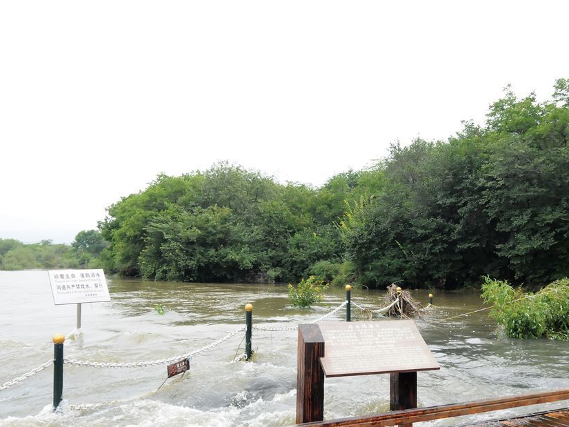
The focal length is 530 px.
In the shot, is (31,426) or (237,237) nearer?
(31,426)

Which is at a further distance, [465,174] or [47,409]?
[465,174]

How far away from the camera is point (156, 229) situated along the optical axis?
42.7 meters

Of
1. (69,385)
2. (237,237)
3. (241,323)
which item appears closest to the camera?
(69,385)

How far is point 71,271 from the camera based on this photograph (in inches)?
488

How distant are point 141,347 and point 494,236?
21.8m

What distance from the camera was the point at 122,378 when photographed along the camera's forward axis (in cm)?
995

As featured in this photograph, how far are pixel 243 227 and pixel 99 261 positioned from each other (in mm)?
24064

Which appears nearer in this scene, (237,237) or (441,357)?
(441,357)

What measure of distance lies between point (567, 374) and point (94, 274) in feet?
34.5

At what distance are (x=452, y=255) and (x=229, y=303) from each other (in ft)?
43.4

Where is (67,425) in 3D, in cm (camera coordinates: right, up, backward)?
(-291, -286, -723)

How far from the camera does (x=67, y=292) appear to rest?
39.5ft

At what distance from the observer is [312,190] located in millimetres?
53764

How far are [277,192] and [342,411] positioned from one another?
42.4 m

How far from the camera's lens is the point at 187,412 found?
7455 mm

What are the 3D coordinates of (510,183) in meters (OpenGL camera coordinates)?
(11.14, 1.45, -25.30)

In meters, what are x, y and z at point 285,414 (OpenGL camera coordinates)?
(0.01, -2.77, -7.18)

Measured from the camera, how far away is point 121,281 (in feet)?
141

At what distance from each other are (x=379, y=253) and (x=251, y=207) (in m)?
16.7

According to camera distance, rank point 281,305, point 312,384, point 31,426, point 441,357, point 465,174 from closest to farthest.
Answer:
point 312,384, point 31,426, point 441,357, point 281,305, point 465,174

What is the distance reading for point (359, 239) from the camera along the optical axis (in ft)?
106

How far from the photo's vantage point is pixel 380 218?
1259 inches
